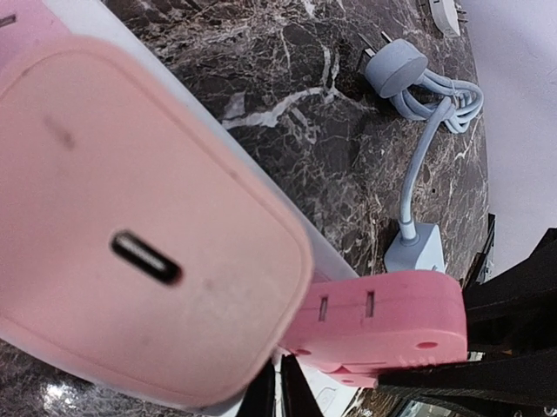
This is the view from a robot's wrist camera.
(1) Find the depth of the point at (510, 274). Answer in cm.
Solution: 7.7
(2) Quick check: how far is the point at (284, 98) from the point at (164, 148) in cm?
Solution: 11.0
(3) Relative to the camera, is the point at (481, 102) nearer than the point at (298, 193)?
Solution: no
